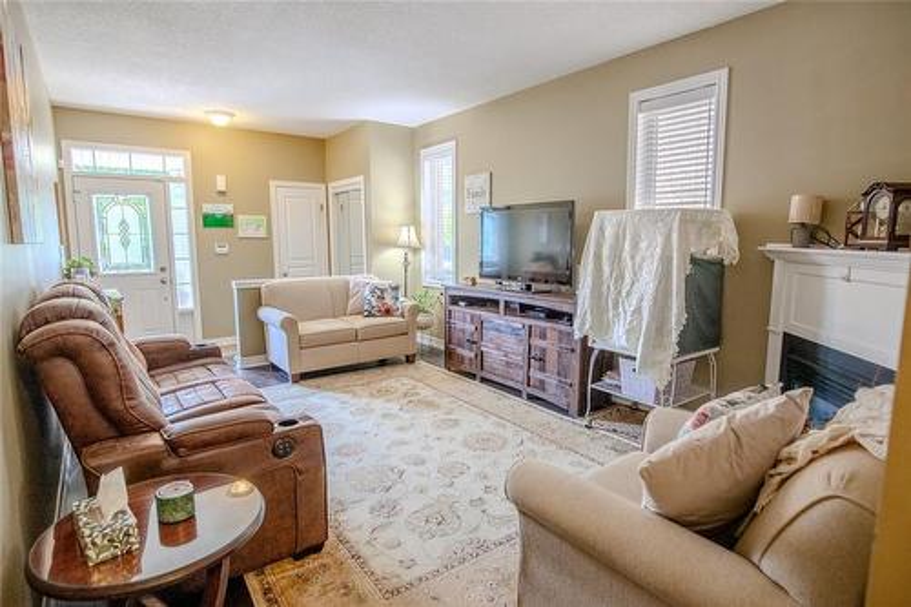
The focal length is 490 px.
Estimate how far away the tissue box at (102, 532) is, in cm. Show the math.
Edges: (91, 497), (110, 560)
True size ≈ 16.2 cm
Size in the image = √((110 − 91)² + (560 − 497)²) = 66 px
Depth = focal length × true size / size in the image = 490 × 16.2 / 66 = 120.3 cm
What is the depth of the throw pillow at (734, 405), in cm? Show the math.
Edges: (681, 427), (781, 384)
True size ≈ 35.2 cm
Size in the image = √((781 − 681)² + (427 − 384)²) = 109 px
Depth = focal length × true size / size in the image = 490 × 35.2 / 109 = 158.2 cm
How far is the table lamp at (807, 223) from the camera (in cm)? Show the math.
Edges: (807, 194), (801, 247)
True size ≈ 28.4 cm
Size in the image = √((807 − 801)² + (247 − 194)²) = 53 px
Depth = focal length × true size / size in the image = 490 × 28.4 / 53 = 262.6 cm
